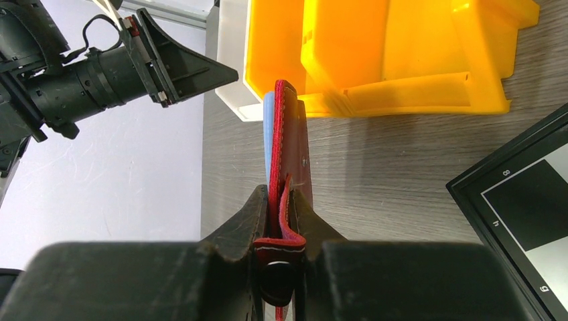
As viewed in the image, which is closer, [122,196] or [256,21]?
[256,21]

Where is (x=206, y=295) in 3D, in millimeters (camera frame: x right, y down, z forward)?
(-10, 18, 38)

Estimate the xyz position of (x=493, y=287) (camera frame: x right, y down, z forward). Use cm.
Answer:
(2.3, 1.4, 3.2)

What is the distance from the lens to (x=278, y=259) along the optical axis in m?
0.073

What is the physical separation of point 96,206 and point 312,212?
79.1cm

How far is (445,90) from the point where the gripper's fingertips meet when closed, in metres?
0.115

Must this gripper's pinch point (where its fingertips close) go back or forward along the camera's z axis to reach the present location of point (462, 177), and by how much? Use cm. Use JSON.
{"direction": "forward", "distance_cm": 2.8}

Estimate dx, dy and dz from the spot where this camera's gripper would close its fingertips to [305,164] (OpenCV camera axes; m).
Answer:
(0.013, -0.015, 0.006)

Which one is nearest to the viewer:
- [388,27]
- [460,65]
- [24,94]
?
[460,65]

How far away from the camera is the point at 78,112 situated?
308 mm

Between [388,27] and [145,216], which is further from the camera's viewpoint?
[145,216]

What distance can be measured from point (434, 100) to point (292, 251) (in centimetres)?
15.3

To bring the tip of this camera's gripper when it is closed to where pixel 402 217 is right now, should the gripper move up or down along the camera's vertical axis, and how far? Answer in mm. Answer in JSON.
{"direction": "down", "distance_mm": 30}

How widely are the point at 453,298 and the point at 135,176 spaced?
2.778 ft

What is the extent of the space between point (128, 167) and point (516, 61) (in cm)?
80.9

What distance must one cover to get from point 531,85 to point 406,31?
0.342ft

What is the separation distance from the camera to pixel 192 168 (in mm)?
840

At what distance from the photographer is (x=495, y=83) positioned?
14.4 cm

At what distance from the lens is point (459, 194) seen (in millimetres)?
179

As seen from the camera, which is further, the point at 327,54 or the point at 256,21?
the point at 256,21

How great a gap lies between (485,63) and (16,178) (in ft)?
2.866

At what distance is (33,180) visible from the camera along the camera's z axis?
0.661 metres

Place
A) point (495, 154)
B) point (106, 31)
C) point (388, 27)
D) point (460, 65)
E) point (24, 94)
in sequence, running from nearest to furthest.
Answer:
point (495, 154)
point (460, 65)
point (388, 27)
point (24, 94)
point (106, 31)

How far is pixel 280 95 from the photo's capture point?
0.400 ft

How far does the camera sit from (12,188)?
0.644 meters

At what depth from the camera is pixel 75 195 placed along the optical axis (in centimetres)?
70.1

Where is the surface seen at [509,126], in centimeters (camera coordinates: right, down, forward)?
(13.6, -2.1, 17.4)
